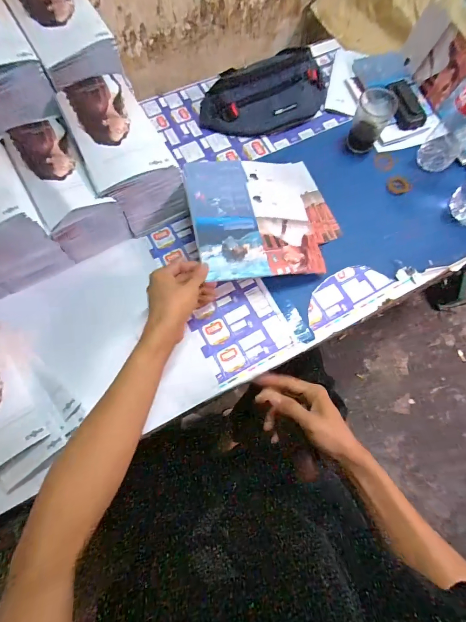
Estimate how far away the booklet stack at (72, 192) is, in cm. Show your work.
Edge pixels: (28, 124), (101, 252)
Actual span ≈ 23.6 cm
Apparent span = √((101 − 28)² + (252 − 124)²) = 147 px
Focal length ≈ 320 px
Depth = focal length × actual span ÷ apparent span = 320 × 23.6 ÷ 147 = 51.4 cm
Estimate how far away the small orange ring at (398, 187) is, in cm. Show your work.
Edge pixels: (386, 186), (411, 186)
Actual span ≈ 4.8 cm
Apparent span = 411 − 386 = 25 px
Depth = focal length × actual span ÷ apparent span = 320 × 4.8 ÷ 25 = 61.4 cm
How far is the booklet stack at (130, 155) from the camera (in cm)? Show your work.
Edge pixels: (87, 79), (161, 227)
Actual span ≈ 26.8 cm
Apparent span = √((161 − 87)² + (227 − 79)²) = 165 px
Depth = focal length × actual span ÷ apparent span = 320 × 26.8 ÷ 165 = 52.0 cm
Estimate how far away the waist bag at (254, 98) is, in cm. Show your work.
Edge pixels: (199, 122), (323, 77)
Actual span ≈ 25.2 cm
Apparent span = √((323 − 199)² + (122 − 77)²) = 132 px
Depth = focal length × actual span ÷ apparent span = 320 × 25.2 ÷ 132 = 61.1 cm
